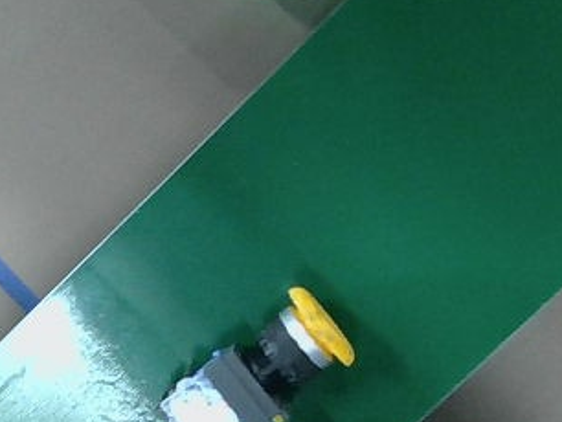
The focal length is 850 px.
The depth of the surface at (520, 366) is 16.9 in.
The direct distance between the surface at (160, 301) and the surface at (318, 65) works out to 4.6 in.
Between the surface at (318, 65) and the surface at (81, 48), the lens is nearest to the surface at (318, 65).
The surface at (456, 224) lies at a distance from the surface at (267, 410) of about 4.3 in.
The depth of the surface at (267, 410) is 13.4 in.
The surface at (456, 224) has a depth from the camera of 14.1 in.
